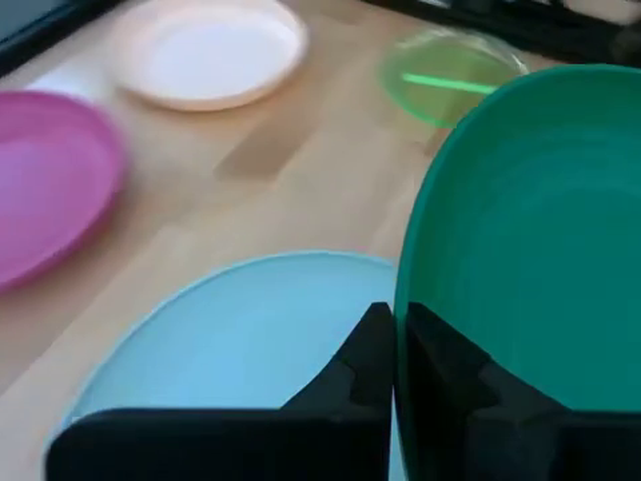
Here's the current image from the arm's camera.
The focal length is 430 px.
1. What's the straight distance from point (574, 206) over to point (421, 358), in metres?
Somewhere around 0.113 metres.
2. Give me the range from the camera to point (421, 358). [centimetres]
About 7.8 centimetres.
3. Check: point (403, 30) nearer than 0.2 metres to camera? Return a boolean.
False
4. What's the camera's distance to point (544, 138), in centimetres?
The depth is 15.1 centimetres.
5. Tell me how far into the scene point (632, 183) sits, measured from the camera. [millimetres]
The camera is 157 millimetres from point (632, 183).
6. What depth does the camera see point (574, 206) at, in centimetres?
Maybe 15.4 centimetres.
